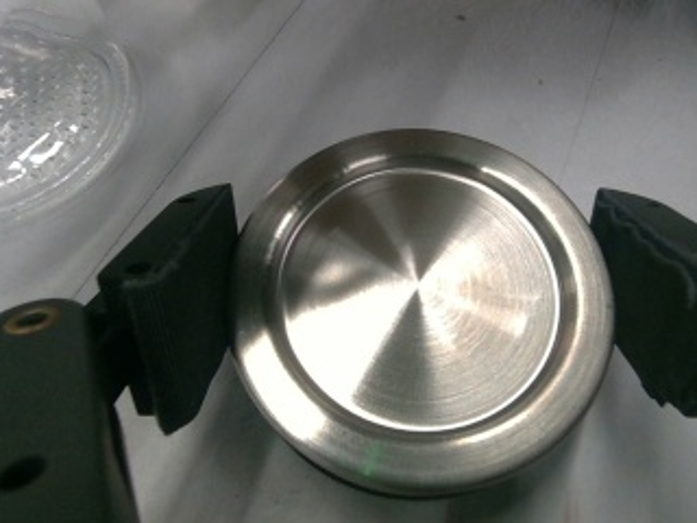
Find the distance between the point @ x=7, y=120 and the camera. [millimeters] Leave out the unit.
126
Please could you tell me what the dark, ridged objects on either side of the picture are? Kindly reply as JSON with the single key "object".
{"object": "gripper fingers"}
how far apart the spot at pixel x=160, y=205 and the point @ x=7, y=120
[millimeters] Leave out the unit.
49
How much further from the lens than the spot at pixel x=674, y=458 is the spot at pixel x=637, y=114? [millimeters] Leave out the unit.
36
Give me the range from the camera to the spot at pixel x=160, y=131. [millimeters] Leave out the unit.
124
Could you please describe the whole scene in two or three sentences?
A round, brushed-metal object with a raised rim sits between the two black fingers of a gripper. The surface beneath is pale grey with a few thin lines across it. Part of a clear, dotted, rounded item is visible in the upper left corner.
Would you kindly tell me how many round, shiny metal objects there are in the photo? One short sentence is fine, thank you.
There is one round, shiny metal object.
